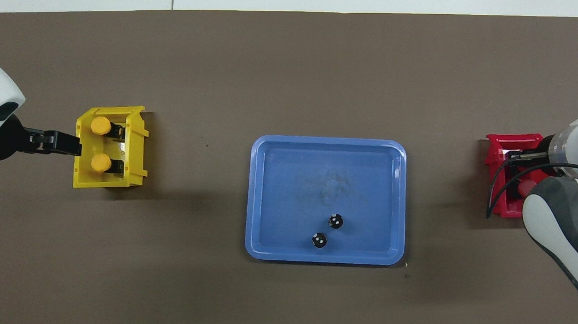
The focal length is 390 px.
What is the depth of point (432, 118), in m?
0.874
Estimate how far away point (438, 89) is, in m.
0.881
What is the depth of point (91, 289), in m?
0.827
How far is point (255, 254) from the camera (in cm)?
81.2
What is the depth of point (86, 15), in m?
0.907
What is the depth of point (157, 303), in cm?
81.6
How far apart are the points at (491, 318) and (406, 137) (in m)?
0.425
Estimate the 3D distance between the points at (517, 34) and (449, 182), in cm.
37.8
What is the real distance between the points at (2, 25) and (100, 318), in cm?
71.7
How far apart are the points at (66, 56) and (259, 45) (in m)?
0.438
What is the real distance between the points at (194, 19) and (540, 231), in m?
0.828
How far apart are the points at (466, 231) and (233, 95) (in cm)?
59.7
